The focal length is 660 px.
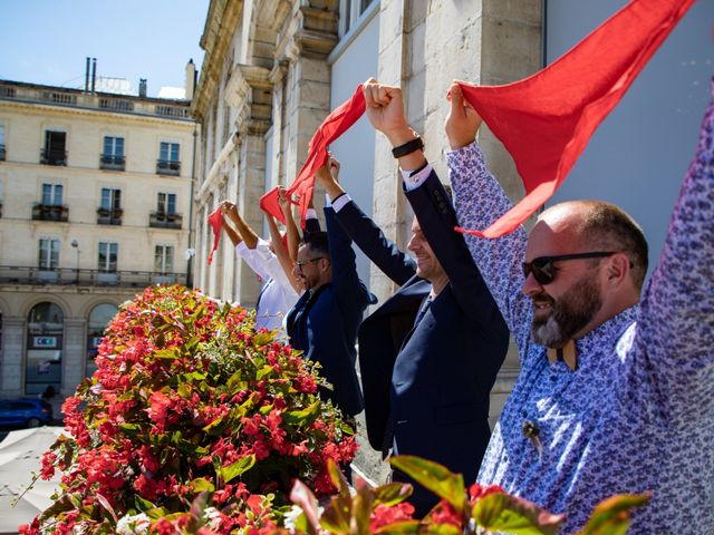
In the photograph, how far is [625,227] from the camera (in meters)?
1.57

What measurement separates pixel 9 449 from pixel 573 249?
5.57 m

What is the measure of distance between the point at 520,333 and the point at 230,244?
1219 cm

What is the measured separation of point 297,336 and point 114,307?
36154 mm

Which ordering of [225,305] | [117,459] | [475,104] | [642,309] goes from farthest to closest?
[225,305]
[475,104]
[117,459]
[642,309]

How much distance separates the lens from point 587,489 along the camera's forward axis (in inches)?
53.8

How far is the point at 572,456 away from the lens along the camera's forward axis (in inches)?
54.6

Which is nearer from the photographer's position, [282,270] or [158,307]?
[158,307]

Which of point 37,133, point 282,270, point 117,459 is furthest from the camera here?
point 37,133

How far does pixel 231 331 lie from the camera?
8.37 ft

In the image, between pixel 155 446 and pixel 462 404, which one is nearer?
pixel 155 446

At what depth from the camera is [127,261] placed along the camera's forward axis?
3766 centimetres

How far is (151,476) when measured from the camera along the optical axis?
5.66ft

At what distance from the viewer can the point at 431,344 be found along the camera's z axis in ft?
8.00

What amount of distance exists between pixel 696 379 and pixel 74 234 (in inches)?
1539

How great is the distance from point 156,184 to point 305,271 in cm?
3706

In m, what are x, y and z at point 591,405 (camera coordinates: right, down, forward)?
(0.50, 0.29, 1.40)

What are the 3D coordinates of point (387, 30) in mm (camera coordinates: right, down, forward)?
(252, -1949, 5418)

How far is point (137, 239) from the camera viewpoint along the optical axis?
124 ft

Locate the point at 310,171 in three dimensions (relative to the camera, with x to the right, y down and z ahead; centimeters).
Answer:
(-26, -54, 369)

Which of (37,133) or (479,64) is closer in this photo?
(479,64)

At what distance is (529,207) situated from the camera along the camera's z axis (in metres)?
1.55

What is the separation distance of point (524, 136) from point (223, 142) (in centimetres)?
1734
